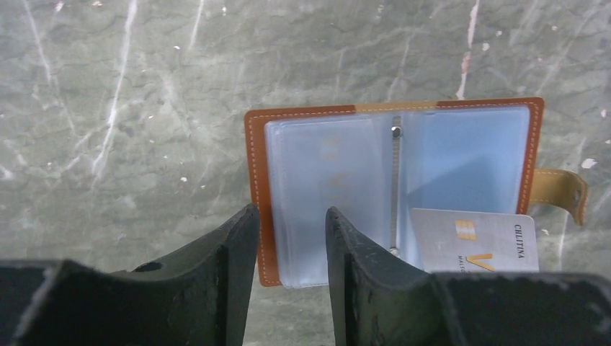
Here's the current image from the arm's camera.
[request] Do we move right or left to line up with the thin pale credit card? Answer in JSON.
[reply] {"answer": "right"}
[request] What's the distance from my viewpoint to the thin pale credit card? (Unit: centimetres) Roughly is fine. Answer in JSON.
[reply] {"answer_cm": 15}
